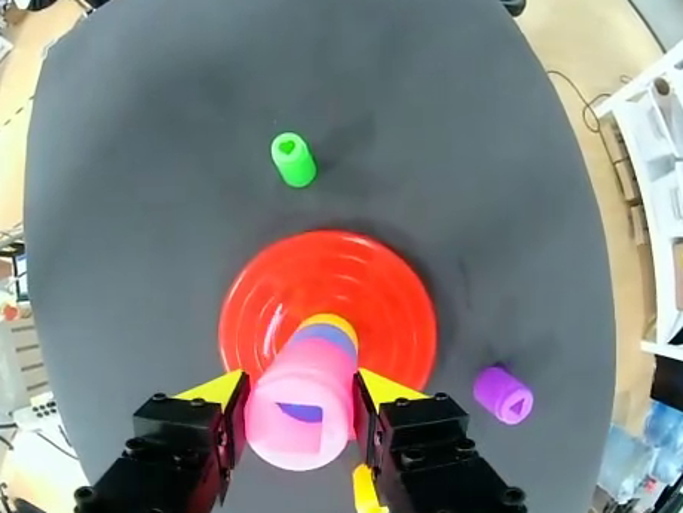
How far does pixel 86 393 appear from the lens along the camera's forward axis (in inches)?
9.59

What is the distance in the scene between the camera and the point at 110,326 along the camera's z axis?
0.248 m

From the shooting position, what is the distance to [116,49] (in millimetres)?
267

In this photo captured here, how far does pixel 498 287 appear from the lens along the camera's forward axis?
0.243 m

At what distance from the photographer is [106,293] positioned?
250 millimetres

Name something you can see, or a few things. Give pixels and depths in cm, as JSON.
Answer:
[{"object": "pink cylinder", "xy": [297, 427], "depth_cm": 7.8}]

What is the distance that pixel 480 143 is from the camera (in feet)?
0.819

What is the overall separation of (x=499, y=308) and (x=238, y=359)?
0.712 ft

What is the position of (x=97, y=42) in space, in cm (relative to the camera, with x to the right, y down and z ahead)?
(-34.4, -31.9, 26.9)

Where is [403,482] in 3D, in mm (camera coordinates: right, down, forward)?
(16, 52, 58)

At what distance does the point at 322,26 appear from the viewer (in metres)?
0.260

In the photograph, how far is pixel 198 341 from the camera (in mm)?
246

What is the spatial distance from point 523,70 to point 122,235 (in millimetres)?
448

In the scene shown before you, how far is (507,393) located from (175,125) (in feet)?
1.229

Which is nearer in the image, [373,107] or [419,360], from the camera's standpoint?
[419,360]

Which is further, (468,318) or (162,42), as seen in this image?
(162,42)

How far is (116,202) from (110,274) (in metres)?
0.073
